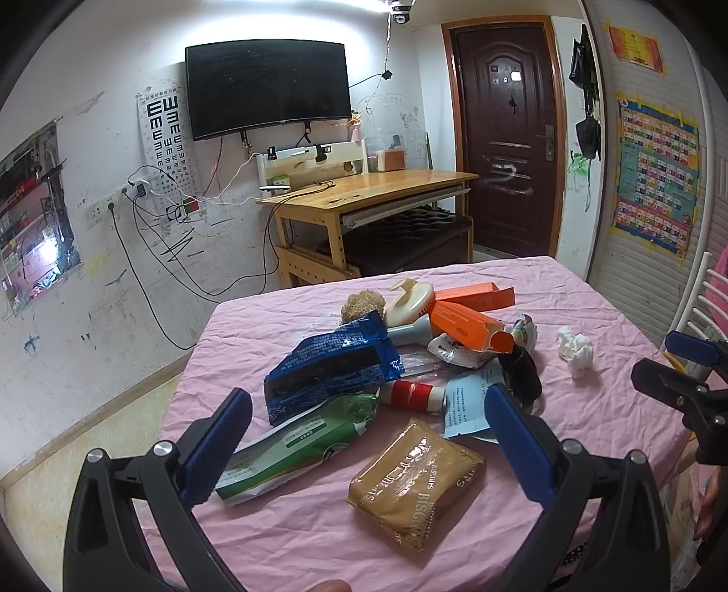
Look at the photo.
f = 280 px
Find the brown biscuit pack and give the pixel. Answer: (417, 478)
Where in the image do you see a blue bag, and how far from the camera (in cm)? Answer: (332, 364), 22.5 cm
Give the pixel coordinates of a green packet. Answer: (296, 446)
